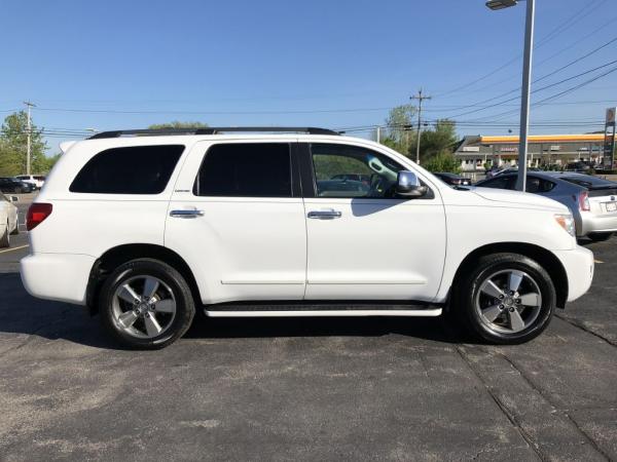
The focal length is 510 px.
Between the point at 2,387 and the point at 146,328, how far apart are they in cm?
115

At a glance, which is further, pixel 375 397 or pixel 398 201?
pixel 398 201

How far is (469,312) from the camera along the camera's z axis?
178 inches

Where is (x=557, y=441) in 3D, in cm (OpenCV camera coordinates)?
(147, 124, 303)

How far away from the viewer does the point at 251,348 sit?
4.68 metres

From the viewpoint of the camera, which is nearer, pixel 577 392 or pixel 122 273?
pixel 577 392

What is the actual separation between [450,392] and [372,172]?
1984mm

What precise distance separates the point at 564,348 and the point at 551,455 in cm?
192

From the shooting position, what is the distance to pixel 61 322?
5.53 metres

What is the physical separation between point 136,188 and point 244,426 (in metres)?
2.36

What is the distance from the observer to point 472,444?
9.95 ft

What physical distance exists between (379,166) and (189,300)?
207cm

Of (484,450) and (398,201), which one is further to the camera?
(398,201)

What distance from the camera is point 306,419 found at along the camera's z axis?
3.36 m

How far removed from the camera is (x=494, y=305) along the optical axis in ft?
15.0

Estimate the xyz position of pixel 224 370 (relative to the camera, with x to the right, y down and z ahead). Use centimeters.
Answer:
(-68, 114, 419)

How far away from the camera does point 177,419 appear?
11.1 ft

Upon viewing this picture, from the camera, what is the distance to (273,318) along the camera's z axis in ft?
18.2

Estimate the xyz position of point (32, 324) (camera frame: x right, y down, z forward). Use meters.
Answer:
(-2.94, 1.00, 5.48)

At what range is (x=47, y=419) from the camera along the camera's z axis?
341cm

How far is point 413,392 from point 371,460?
0.95 metres

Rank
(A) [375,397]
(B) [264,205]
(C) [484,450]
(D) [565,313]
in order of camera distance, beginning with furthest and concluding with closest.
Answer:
(D) [565,313]
(B) [264,205]
(A) [375,397]
(C) [484,450]

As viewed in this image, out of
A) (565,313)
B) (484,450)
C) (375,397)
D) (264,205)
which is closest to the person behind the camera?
(484,450)
